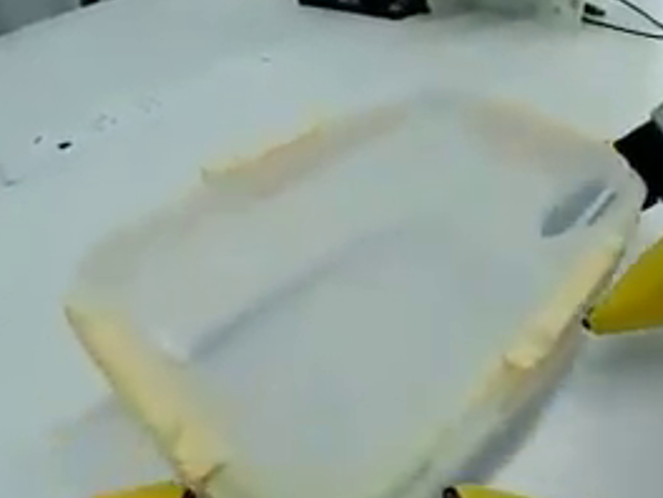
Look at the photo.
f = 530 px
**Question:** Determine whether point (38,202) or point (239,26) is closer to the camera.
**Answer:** Point (38,202) is closer to the camera.

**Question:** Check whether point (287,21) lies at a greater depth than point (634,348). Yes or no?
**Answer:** yes

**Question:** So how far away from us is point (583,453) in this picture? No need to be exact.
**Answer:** The camera is 0.16 meters from point (583,453).

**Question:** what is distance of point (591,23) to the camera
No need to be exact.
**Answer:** 0.62 meters or so.

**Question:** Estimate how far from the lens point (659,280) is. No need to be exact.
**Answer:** It's 0.15 meters away.

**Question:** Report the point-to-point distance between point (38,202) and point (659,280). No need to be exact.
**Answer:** Estimated: 0.33 meters.

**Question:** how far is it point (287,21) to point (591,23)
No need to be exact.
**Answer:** Around 0.41 meters.

